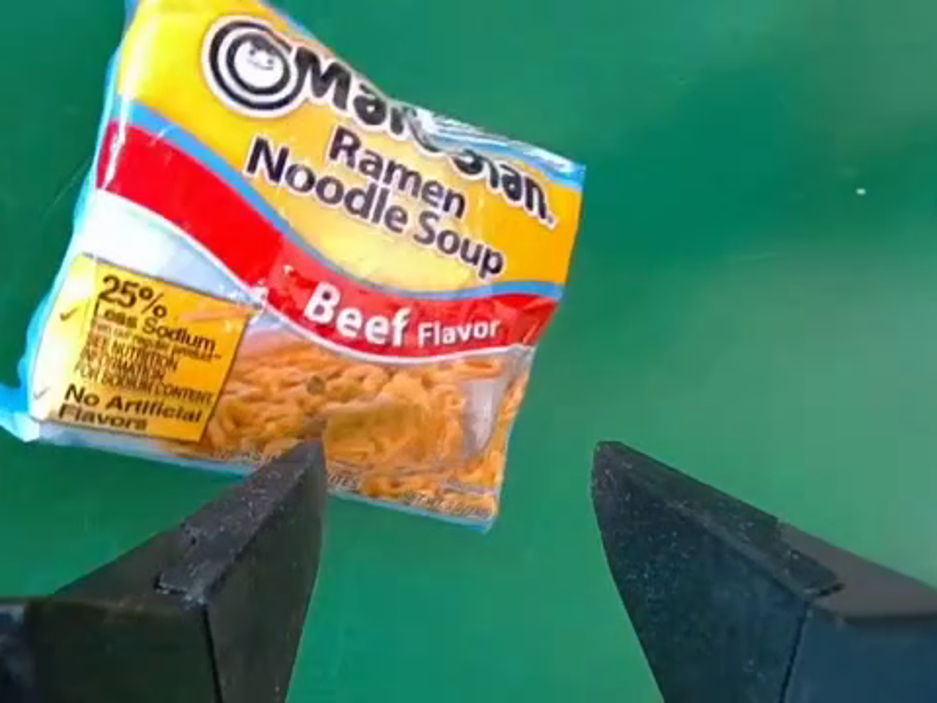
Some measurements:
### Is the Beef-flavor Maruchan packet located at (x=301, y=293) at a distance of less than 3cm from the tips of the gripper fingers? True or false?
False.

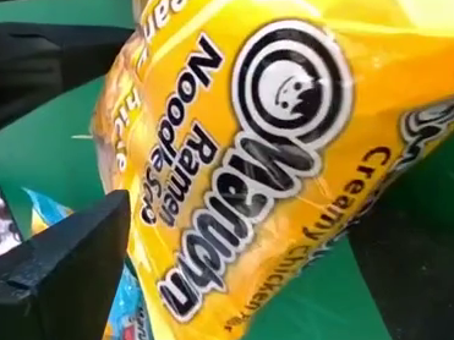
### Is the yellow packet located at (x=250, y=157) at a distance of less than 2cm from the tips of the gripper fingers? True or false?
False.

